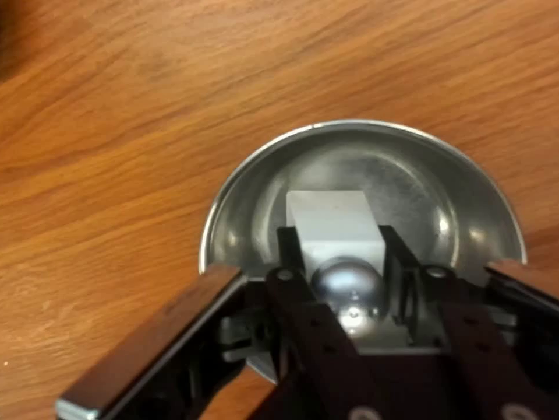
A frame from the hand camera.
(1) Do you see a shaker anywhere?
Solution: Yes
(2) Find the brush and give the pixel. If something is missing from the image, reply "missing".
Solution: missing
(3) how far away is point (40, 25) from point (317, 195)
Report lengths in cm. Tell me briefly.
Solution: My estimate is 15.6 centimeters.
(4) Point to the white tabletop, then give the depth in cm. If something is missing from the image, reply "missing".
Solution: missing
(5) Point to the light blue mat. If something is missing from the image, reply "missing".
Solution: missing
